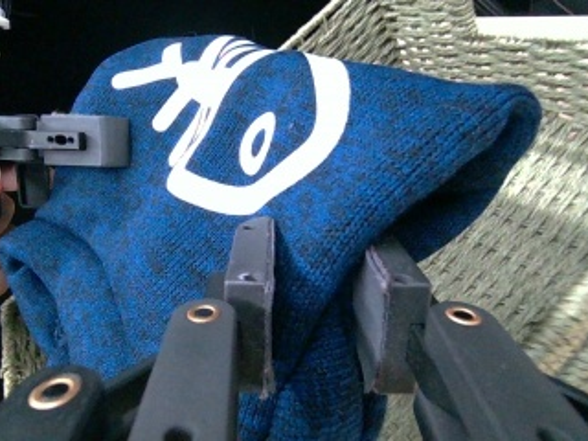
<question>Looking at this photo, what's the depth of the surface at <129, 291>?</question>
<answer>roughly 13.3 cm</answer>
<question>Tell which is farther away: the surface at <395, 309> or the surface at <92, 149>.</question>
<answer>the surface at <92, 149></answer>
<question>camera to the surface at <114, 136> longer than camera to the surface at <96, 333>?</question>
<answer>yes</answer>
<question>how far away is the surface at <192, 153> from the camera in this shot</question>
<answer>roughly 14.4 cm</answer>
